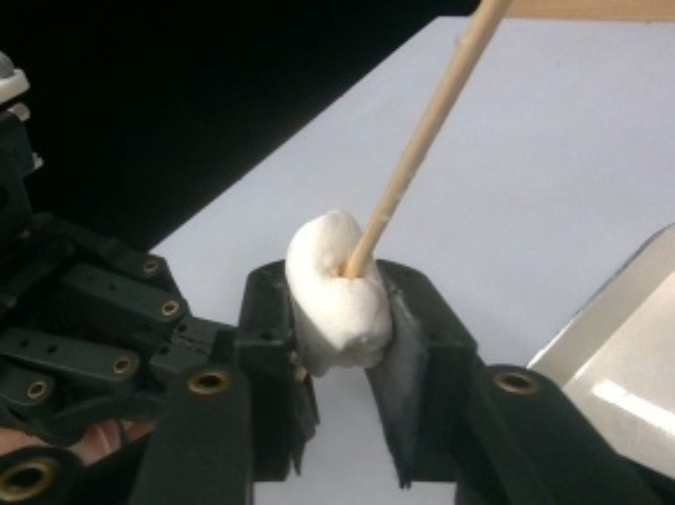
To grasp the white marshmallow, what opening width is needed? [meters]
about 0.016 m

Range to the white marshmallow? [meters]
about 0.087 m

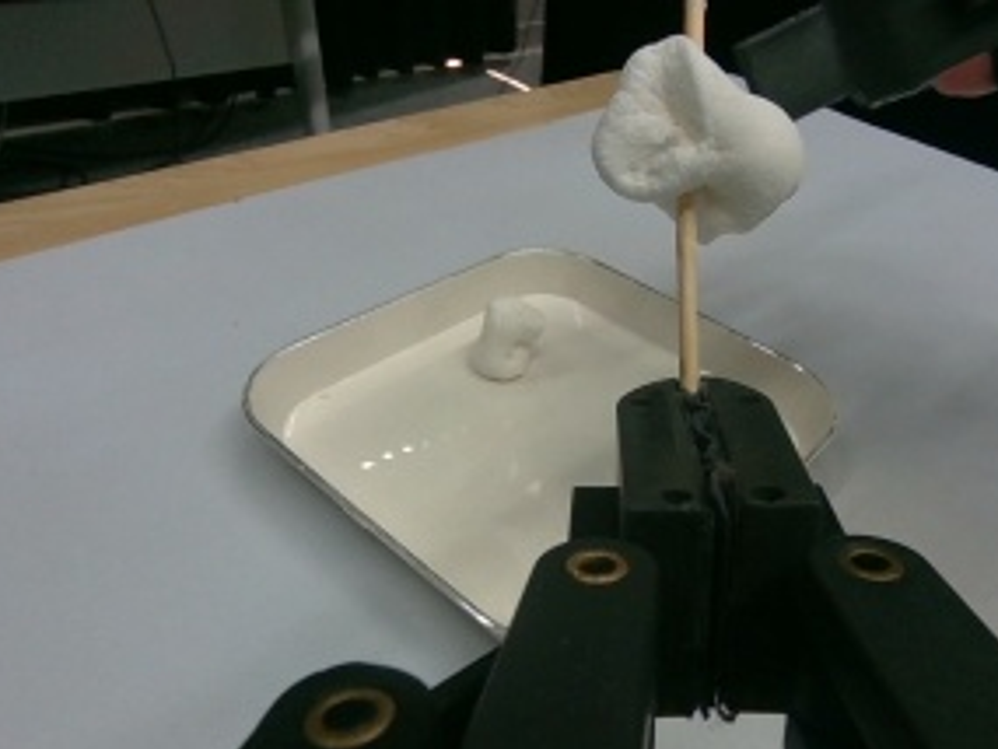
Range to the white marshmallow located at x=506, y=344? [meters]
about 0.266 m

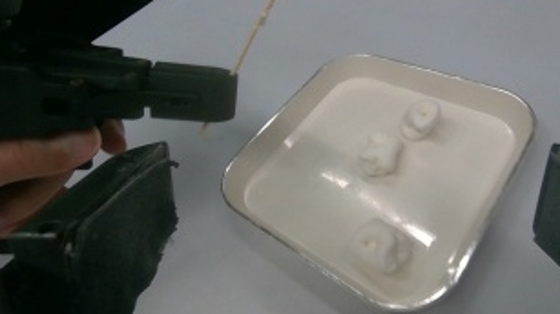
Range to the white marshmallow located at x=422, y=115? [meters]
about 0.237 m

